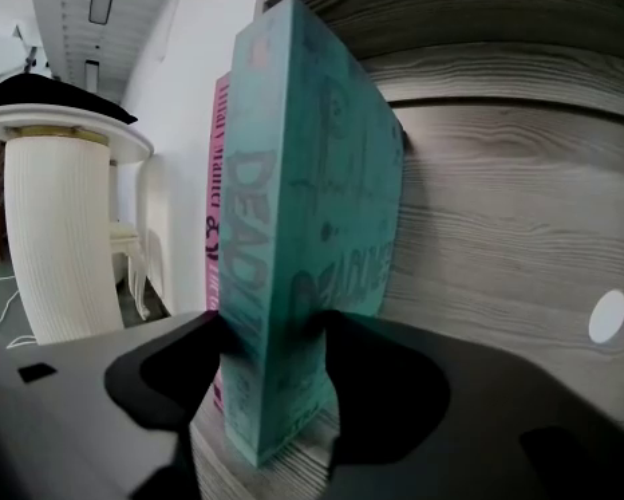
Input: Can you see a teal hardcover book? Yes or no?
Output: yes
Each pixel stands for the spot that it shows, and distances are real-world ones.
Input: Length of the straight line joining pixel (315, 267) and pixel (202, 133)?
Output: 503 mm
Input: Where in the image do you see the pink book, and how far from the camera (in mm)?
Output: (214, 182), 88 mm
